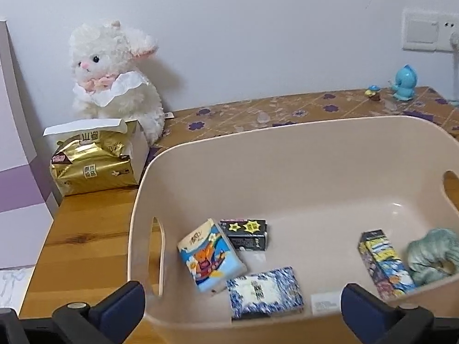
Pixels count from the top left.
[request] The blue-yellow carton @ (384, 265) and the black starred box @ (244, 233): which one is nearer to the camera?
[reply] blue-yellow carton
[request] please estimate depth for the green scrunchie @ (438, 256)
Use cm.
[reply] 27.5
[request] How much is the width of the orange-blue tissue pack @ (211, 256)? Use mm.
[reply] 48
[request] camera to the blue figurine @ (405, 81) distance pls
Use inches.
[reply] 23.2
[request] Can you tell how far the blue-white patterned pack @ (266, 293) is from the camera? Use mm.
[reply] 298
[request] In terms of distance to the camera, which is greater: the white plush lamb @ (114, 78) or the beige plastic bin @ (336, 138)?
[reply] white plush lamb
